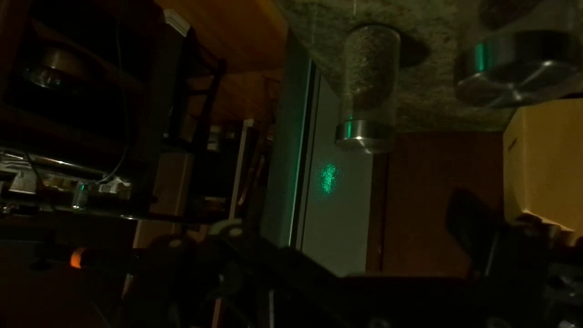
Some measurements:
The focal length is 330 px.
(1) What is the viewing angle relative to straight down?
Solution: 80 degrees.
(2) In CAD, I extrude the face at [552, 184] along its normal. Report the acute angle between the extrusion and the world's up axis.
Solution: 86 degrees.
